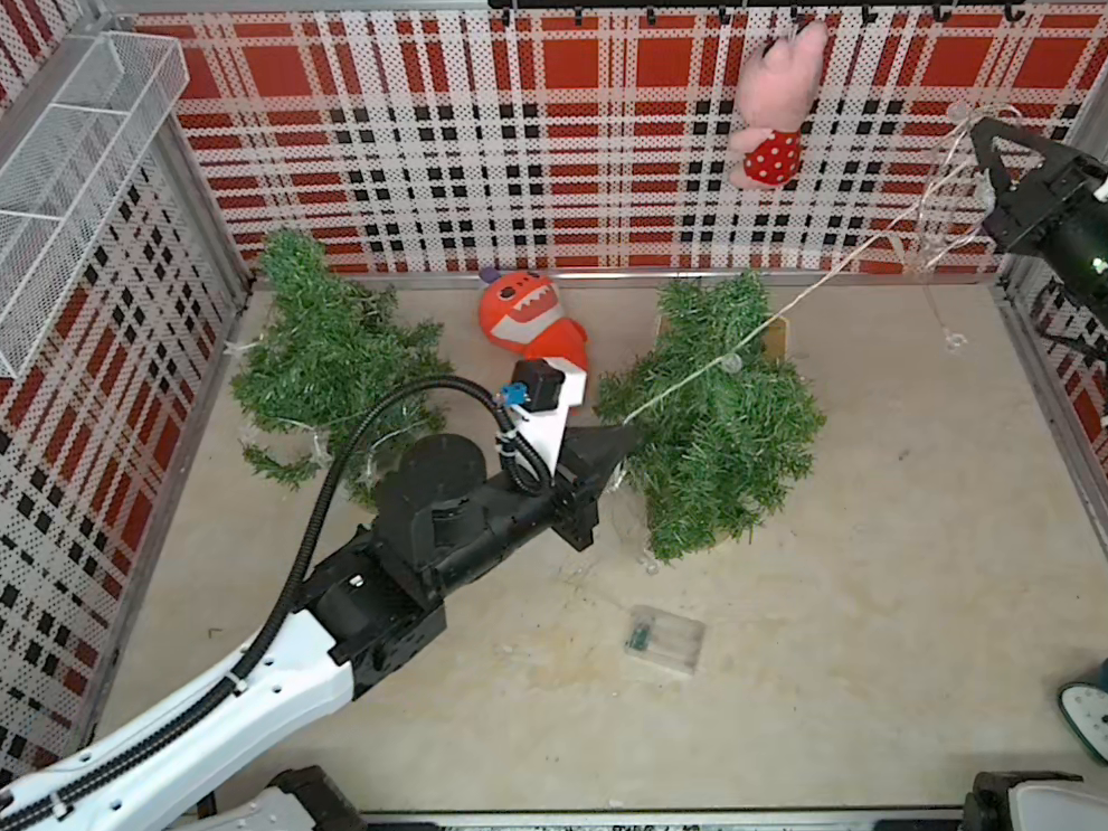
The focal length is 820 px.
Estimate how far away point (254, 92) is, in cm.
103.2
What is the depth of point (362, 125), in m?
1.08
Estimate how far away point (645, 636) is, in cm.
88.1
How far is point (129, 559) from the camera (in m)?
1.00
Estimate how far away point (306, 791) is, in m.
0.66
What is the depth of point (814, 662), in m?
0.88
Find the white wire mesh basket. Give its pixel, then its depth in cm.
(116, 110), 81.6 cm
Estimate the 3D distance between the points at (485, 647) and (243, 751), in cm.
42.6
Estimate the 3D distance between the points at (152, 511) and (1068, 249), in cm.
104.7
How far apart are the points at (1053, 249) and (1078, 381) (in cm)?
70.5
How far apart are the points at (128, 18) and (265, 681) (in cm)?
79.6
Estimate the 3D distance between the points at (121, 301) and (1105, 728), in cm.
116.2
